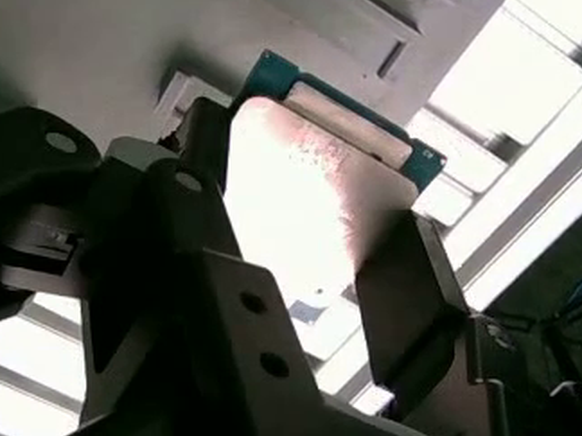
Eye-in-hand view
Estimate how far the point at (167, 185) lies from the point at (320, 115) in the physical scene. -> 4.6 cm.
How far is the point at (320, 115) from where the picture was taken? -> 14.4 cm.
Can you tell if the point at (49, 275) is more than 30 cm away from the camera? Write 1 for yes and 0 for no. -> 0
Of the point at (300, 418) and the point at (8, 248), which is a longer way from the camera? -> The point at (8, 248).
distance from camera to the point at (480, 377)? -> 10.8 cm.
Tell me how far it is between the point at (480, 377) and the point at (49, 275). -> 6.7 cm.
Which is nearest the camera out of the point at (299, 148) and the point at (167, 185)? -> The point at (167, 185).
need distance the point at (8, 248) to the point at (300, 418) -> 5.4 cm.
